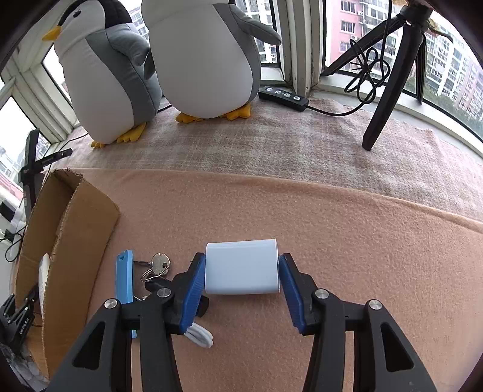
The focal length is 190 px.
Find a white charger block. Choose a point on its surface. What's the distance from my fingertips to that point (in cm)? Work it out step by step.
Where the fingertips would meet: at (243, 259), depth ≈ 12.9 cm
White charger block: at (242, 267), depth ≈ 10.9 cm
Ahead = object depth - fingertip depth = 10.9 - 12.9 = -2.0 cm
Right of the fingertips ≈ -0.1 cm
Down from the fingertips ≈ -0.1 cm
Total distance = sqrt(ahead^2 + right^2 + down^2) = sqrt((-2.0)^2 + (-0.1)^2 + (-0.1)^2) = 2.0 cm
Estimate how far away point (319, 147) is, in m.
0.17
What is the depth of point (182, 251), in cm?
14.6
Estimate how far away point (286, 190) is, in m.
0.15
